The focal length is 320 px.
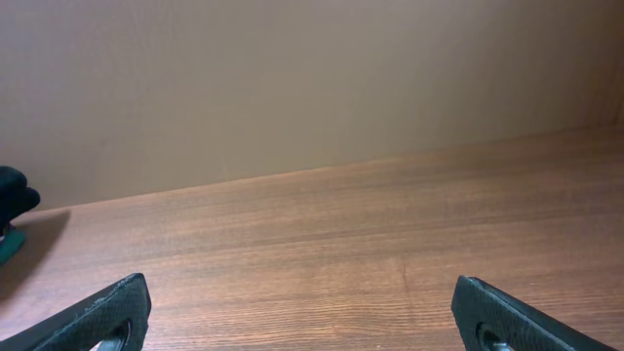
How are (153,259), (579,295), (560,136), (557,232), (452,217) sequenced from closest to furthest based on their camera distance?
(579,295) → (557,232) → (452,217) → (153,259) → (560,136)

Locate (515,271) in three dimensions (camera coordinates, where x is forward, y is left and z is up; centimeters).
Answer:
(31.6, -20.8, -9.8)

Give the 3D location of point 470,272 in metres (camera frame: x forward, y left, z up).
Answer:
(0.325, -0.167, -0.101)

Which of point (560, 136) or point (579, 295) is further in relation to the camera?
point (560, 136)

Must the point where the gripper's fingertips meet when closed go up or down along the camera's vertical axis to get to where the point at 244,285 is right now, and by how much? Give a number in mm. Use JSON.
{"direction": "down", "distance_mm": 95}

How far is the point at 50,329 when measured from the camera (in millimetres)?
61

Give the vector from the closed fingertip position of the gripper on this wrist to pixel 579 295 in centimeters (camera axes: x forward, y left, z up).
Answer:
(18.4, -24.1, -7.3)

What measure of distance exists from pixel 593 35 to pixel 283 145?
1.790ft

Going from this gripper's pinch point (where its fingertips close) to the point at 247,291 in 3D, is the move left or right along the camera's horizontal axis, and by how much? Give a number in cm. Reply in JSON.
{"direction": "left", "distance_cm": 7.1}

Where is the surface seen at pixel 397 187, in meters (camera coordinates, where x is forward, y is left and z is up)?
(0.505, -0.141, -0.021)

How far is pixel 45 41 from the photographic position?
1.749ft

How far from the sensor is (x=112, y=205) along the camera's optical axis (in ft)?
2.149

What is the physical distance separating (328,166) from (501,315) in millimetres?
557

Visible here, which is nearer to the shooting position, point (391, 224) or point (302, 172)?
point (391, 224)

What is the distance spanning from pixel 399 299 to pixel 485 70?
43.1cm

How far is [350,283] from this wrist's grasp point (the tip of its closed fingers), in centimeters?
26.6

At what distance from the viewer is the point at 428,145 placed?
1.990ft

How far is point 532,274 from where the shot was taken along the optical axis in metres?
0.308

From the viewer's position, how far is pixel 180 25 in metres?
0.515

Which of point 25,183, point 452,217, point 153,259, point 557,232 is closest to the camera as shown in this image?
point 557,232

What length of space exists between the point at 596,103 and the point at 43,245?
39.88 inches

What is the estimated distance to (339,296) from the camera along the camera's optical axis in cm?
32.9

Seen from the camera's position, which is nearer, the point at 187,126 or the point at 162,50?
the point at 162,50

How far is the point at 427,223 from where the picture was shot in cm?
41.0

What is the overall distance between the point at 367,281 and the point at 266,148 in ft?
1.166

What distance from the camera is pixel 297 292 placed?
1.140ft

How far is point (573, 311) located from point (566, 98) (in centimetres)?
44.6
